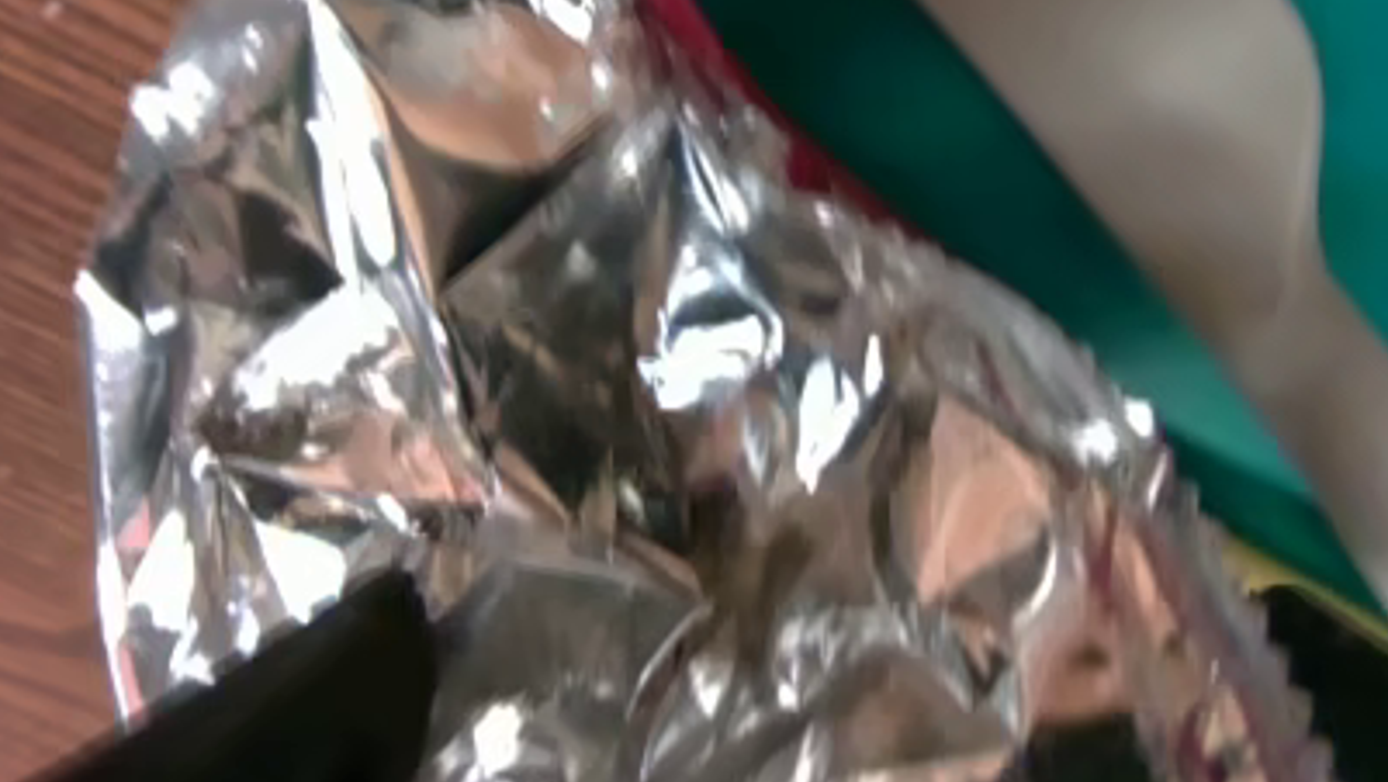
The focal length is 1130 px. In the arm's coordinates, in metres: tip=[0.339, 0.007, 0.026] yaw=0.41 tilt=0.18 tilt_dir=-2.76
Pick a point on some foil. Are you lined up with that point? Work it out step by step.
Foil: at (514, 361)
Going straight down, the gripper lands at: (827, 629)
Error right in the image: about -0.023 m
Error up in the image: about 0.027 m
Image right, in the arm's axes = (cos(yaw), sin(yaw)) = (cos(0.41), sin(0.41)) = (0.917, 0.399)
Image up, in the arm's axes = (-sin(yaw), cos(yaw)) = (-0.399, 0.917)
Move = error right * image right + error up * image up = -0.023 * (0.917, 0.399) + 0.027 * (-0.399, 0.917) = (-0.032, 0.016) m
Goal = tip + move = (0.339, 0.007) + (-0.032, 0.016) = (0.307, 0.023) m
Distance to move = sqrt((-0.032)^2 + 0.016^2) = 0.036 m
Lined up (within 0.02 m)? 0.036 >= 0.02, so no
